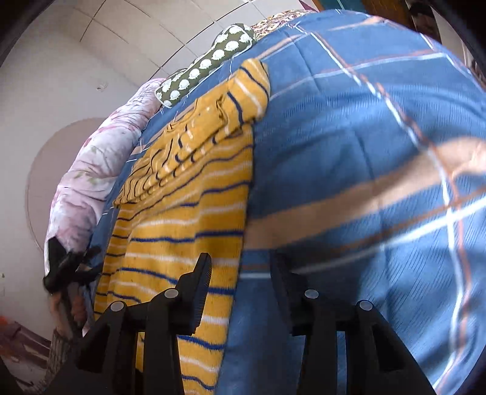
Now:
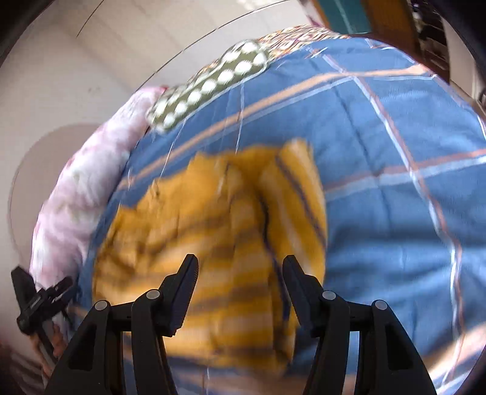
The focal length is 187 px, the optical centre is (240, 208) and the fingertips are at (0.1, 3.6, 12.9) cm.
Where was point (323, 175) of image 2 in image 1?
[276, 86]
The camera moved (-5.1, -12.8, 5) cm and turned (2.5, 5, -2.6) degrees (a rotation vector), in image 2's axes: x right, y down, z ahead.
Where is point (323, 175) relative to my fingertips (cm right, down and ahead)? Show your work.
Same point in image 1: (276, 86)
Lens distortion: too large to triangulate
Depth: about 18.7 cm
Right of the camera: about 9.1 cm
Down from the camera: about -3.5 cm
Offset = (right, down, depth) - fingertips = (9.1, -3.5, 18.7) - (0.1, 3.6, 12.9) = (9.0, -7.1, 5.8) cm
Would the fingertips close on that exact spot? no
